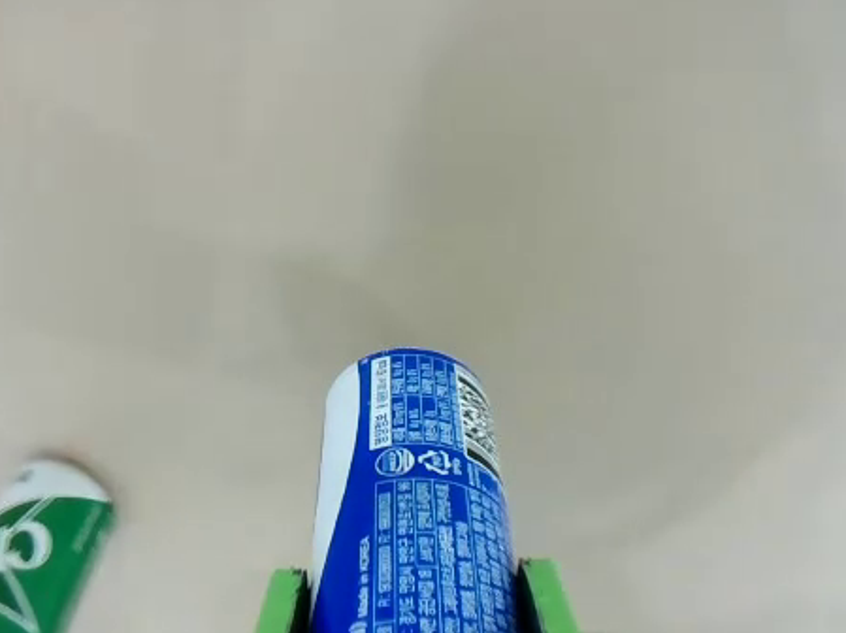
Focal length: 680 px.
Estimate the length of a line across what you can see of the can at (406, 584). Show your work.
True span: about 4.3 cm
Edges: (313, 584), (513, 584)
Apparent span = 513 - 313 = 200 px
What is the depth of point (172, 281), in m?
0.228
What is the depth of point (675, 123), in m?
0.182
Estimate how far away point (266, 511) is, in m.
0.289
